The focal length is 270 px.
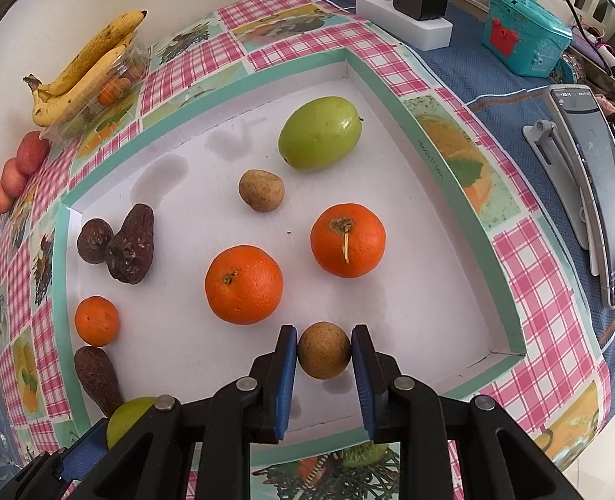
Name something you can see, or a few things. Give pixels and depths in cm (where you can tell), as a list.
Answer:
- stand [561, 174]
- teal toy box [526, 32]
- white power strip [405, 23]
- small brown fruit [323, 350]: 10.8 cm

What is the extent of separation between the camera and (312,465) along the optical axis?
115 millimetres

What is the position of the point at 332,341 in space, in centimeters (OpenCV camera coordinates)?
(1.0, 3.9, 11.0)

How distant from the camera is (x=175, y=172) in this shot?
0.610ft

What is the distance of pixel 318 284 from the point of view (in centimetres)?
14.3

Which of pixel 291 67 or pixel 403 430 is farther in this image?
pixel 291 67

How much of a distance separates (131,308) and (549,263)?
0.285 m

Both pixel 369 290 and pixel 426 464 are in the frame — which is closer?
pixel 426 464

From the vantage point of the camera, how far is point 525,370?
0.351 ft

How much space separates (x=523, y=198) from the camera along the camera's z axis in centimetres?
13.8

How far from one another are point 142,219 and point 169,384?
4.28 inches

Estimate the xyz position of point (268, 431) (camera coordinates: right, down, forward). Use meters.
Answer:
(-0.011, 0.049, 0.062)

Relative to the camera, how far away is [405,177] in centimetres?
15.3

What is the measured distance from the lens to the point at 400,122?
146mm

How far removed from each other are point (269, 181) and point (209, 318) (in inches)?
3.36

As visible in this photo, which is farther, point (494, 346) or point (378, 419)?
point (494, 346)

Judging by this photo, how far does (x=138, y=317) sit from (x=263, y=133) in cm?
15.6

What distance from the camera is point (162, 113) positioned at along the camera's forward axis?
0.688ft
